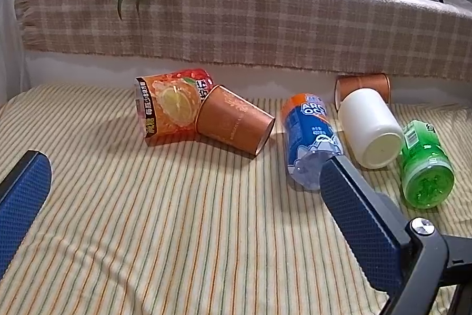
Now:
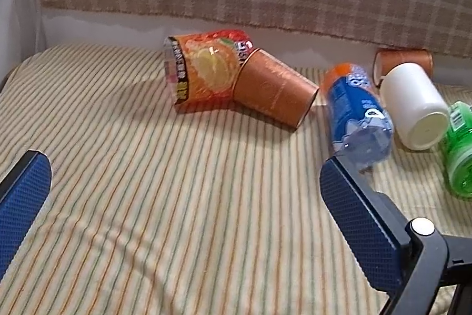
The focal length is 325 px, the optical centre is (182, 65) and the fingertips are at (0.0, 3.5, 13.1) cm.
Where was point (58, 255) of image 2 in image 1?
[45, 268]
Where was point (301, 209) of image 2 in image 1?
[257, 226]
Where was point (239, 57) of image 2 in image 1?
[200, 94]
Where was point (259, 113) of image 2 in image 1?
[221, 143]
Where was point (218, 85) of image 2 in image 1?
[182, 120]
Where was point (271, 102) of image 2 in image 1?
[230, 133]
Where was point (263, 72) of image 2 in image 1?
[222, 107]
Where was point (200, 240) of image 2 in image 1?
[166, 253]
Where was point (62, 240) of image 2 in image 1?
[48, 255]
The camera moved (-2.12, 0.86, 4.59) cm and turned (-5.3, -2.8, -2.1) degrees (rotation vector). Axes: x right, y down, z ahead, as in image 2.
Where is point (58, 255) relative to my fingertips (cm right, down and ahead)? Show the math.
In image 1: (45, 268)
Lens distortion: too large to triangulate
Depth ≈ 20.4 cm
Right of the camera ≈ -9.4 cm
Down from the camera ≈ 14.5 cm
From the fingertips = (right, down, depth) − fingertips = (-9.4, 14.5, 20.4) − (0.0, 3.5, 13.1) = (-9.4, 11.0, 7.3) cm
Between the fingers? no
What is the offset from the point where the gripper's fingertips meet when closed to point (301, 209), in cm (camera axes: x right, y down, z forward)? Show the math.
In image 1: (257, 226)
Lens distortion: too large to triangulate
Depth ≈ 25.3 cm
Right of the camera ≈ 10.6 cm
Down from the camera ≈ 12.7 cm
From the fingertips = (right, down, depth) − fingertips = (10.6, 12.7, 25.3) − (0.0, 3.5, 13.1) = (10.6, 9.2, 12.2) cm
Between the fingers? no
